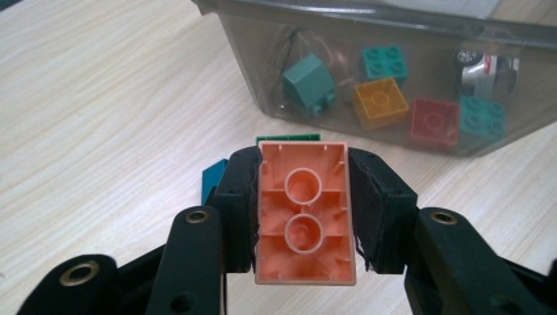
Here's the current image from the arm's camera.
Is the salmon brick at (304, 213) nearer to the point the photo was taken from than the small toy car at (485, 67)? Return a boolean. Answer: true
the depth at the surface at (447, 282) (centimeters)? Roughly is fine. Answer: ~5 centimeters
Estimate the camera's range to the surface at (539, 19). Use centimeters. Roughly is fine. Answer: ~27 centimeters
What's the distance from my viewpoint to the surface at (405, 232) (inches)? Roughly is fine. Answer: ~3 inches
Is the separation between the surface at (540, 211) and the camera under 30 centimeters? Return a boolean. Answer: true
